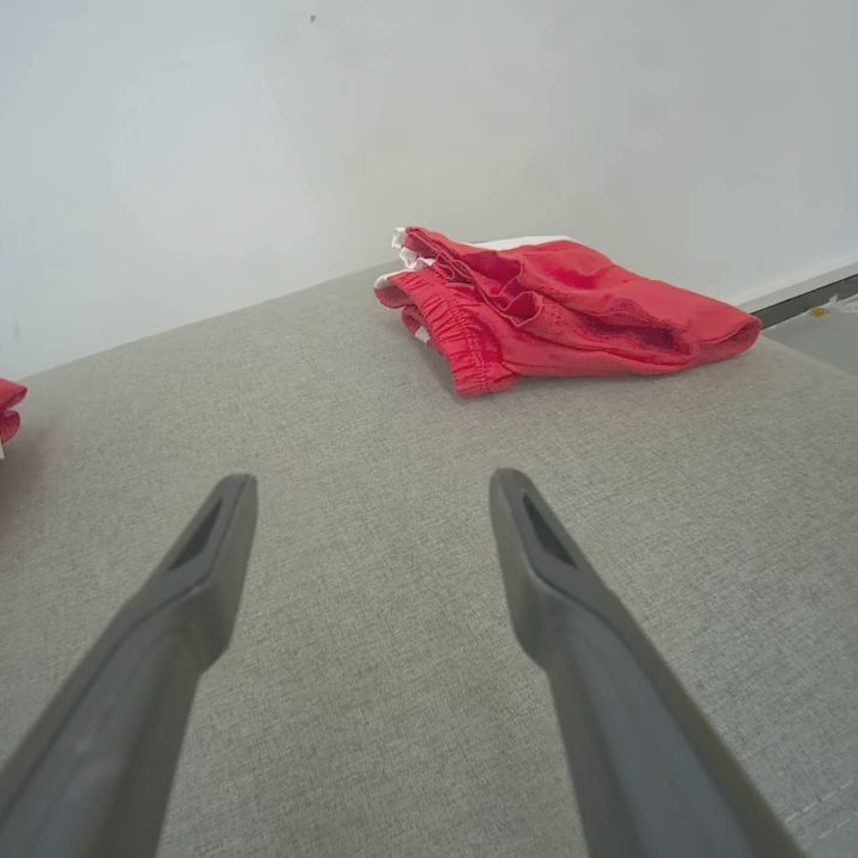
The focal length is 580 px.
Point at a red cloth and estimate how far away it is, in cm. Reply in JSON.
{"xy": [528, 311], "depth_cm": 28.3}
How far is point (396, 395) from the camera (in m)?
0.314
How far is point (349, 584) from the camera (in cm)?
22.2
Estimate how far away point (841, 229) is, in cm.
86.0
